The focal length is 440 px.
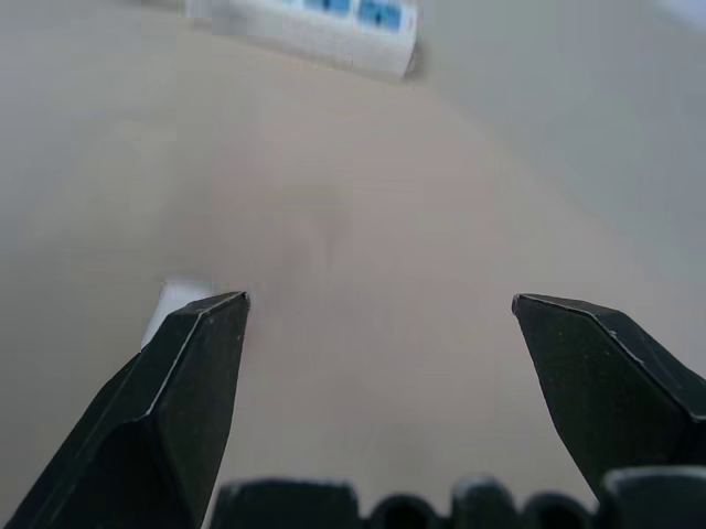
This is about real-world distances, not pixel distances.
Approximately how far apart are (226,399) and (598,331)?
6.9cm

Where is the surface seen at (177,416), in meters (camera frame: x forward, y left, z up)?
(0.063, 0.025, -0.022)

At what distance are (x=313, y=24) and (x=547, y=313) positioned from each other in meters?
0.302

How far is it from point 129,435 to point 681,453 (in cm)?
7.5

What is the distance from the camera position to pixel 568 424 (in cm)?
8.2

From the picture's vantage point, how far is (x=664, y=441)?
0.060 meters

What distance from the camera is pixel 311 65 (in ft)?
1.133

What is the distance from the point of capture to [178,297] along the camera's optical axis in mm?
189

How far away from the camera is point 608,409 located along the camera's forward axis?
0.071m

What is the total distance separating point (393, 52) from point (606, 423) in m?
0.328

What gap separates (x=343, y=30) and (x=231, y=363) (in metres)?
0.301

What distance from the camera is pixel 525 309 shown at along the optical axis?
3.90 inches

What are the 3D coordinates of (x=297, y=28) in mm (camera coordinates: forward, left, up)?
(322, 37, 176)

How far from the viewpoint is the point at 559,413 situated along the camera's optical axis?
8.5 centimetres

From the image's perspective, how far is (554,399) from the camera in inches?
3.42

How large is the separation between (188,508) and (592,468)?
0.068 m

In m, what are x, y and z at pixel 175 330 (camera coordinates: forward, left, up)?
(0.071, 0.028, -0.011)

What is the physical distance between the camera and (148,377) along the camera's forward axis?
0.205ft
